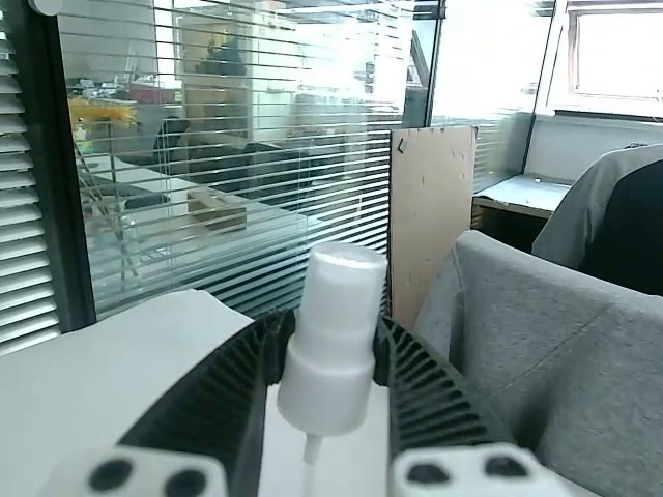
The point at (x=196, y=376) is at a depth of 103 mm.
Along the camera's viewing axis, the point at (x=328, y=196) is 1189 mm out.
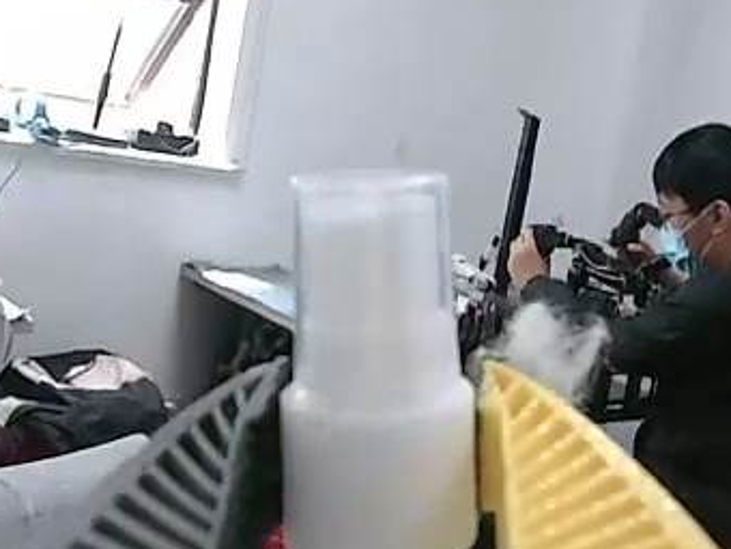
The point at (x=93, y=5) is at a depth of 2476 mm.
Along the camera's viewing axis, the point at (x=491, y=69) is 3089 mm out.
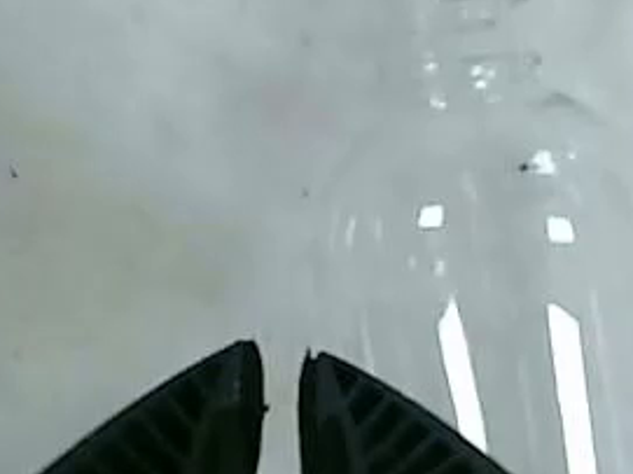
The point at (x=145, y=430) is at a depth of 116 mm.
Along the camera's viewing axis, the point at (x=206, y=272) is 160 mm out.
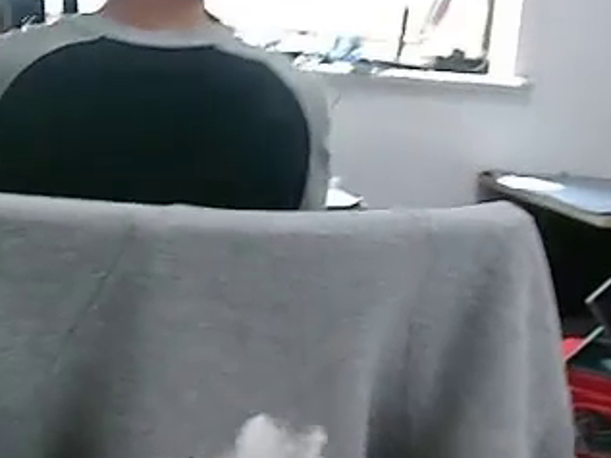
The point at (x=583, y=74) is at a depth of 2777 mm.
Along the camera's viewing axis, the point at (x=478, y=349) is 659 mm out.
